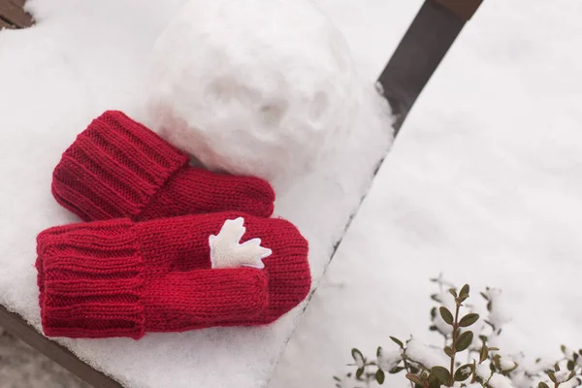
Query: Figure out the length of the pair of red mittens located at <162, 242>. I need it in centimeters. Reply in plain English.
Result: Roughly 24.8 cm at its longest.
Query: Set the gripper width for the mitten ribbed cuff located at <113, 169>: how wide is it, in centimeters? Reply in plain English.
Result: 9.8 cm
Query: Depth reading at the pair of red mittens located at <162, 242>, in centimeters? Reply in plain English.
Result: I'd say 76.7 cm.
